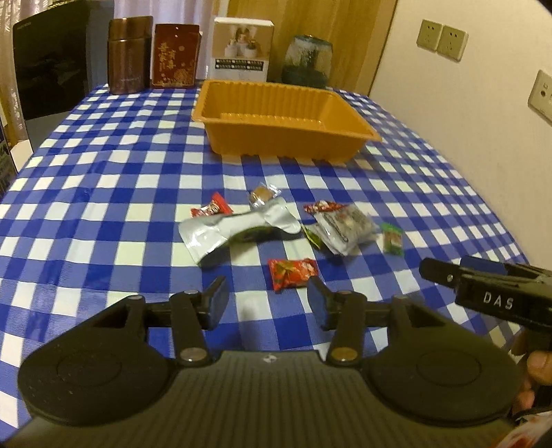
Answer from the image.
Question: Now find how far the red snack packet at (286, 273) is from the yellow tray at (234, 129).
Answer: 20.5cm.

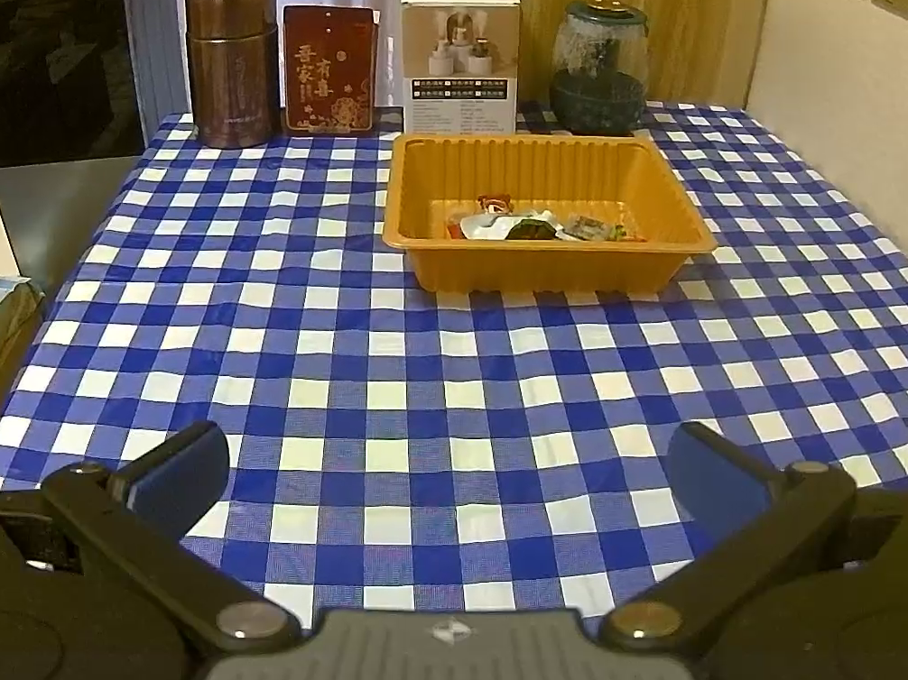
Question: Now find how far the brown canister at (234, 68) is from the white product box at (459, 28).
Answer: 26.6cm.

